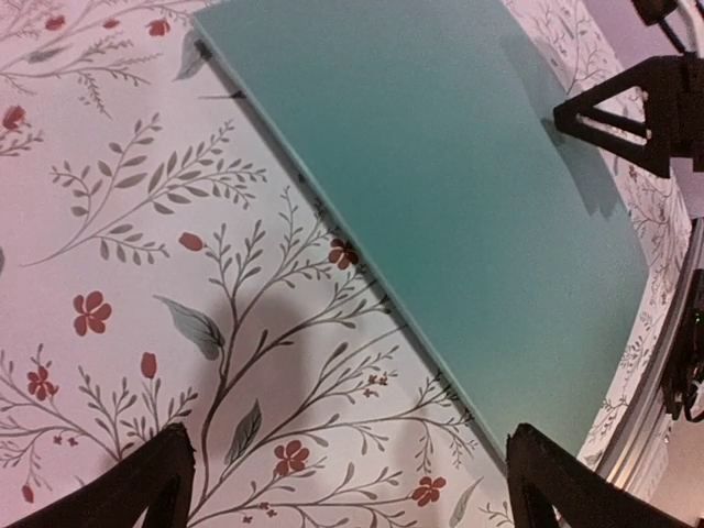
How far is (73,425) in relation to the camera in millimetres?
103

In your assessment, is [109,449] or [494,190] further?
[494,190]

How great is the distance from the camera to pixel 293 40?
159 mm

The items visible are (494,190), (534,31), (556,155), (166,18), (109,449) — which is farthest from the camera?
(534,31)

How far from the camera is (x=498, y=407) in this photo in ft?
0.57

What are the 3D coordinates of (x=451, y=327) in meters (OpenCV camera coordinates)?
(0.048, 0.032, 0.168)

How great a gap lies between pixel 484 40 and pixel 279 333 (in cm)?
22.8

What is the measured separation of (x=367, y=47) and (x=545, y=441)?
187 millimetres

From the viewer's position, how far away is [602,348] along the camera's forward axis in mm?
220

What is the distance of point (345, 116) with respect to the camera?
16.2cm

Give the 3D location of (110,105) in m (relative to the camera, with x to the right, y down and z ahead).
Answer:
(-0.099, -0.063, 0.125)

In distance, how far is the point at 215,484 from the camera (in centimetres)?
12.1

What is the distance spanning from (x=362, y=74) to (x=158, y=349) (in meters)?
0.15

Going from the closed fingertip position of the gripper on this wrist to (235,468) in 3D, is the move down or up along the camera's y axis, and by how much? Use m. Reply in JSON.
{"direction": "down", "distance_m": 0.029}

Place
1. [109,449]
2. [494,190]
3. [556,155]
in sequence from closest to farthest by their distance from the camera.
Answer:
[109,449] → [494,190] → [556,155]

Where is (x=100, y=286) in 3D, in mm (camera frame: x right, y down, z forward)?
(-90, 10, 116)

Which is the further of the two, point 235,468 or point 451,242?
point 451,242

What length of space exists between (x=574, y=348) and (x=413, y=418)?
12.6 cm

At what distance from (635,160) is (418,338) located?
162mm

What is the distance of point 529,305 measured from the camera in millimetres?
191

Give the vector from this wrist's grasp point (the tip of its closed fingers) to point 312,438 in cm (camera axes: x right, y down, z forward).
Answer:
(-1.5, 2.0, 4.6)

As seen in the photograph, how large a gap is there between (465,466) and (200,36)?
0.808 feet

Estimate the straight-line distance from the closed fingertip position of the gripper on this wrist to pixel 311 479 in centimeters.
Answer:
5.9

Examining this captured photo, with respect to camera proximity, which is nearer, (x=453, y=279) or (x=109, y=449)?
(x=109, y=449)

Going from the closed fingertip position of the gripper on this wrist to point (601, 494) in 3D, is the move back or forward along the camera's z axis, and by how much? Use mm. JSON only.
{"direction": "back", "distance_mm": 39}

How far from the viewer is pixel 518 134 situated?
20.8 cm

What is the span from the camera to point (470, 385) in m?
0.17
